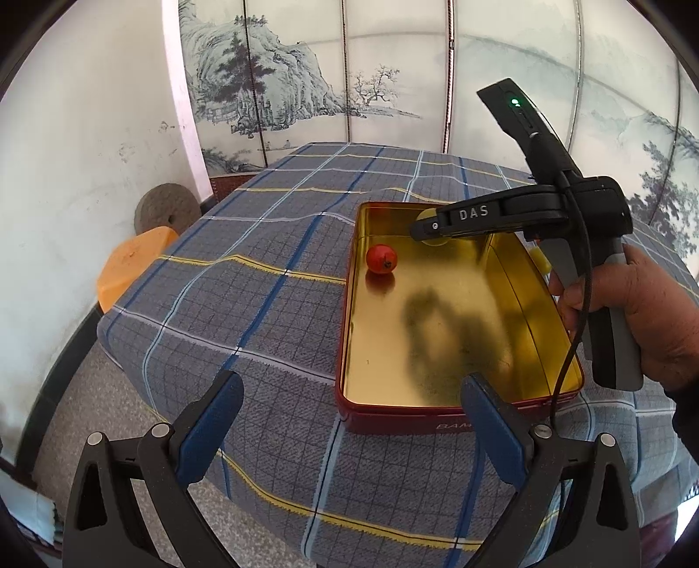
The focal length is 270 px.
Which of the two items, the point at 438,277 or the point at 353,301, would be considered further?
the point at 438,277

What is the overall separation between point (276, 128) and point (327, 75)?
394mm

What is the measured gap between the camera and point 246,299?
261 mm

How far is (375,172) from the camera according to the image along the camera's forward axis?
0.49 meters

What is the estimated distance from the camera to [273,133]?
117.5cm

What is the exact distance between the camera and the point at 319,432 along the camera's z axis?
170mm

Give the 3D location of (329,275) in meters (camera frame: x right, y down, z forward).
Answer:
(-0.023, -0.022, 0.282)

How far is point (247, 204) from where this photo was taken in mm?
422

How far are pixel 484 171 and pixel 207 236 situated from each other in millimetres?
590

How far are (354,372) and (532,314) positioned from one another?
0.17m

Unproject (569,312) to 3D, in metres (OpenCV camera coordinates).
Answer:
(0.146, 0.011, 0.135)

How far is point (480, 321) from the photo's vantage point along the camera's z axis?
0.23m

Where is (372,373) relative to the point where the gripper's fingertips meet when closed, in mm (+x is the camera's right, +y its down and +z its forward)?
(17, 25, 70)

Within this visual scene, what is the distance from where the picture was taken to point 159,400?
7.76 inches

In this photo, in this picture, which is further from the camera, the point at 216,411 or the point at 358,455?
the point at 358,455

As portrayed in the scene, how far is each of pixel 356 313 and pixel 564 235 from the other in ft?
0.59

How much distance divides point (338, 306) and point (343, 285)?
0.089ft

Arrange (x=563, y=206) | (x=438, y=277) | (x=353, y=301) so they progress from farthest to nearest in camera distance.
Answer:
(x=438, y=277) → (x=353, y=301) → (x=563, y=206)

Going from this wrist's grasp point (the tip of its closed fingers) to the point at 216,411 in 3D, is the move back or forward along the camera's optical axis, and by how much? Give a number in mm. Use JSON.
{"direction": "back", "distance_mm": 50}

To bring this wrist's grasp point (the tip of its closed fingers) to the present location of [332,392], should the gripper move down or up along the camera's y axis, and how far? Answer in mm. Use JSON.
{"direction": "down", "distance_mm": 37}

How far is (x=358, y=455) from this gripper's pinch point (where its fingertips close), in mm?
78

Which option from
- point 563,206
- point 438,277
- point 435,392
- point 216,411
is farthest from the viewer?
point 438,277

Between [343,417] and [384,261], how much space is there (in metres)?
0.15

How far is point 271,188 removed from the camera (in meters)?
0.46

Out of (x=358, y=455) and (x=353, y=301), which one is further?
(x=353, y=301)

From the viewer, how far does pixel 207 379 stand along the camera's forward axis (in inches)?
7.51

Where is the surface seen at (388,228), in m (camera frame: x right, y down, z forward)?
(0.046, -0.081, 0.314)
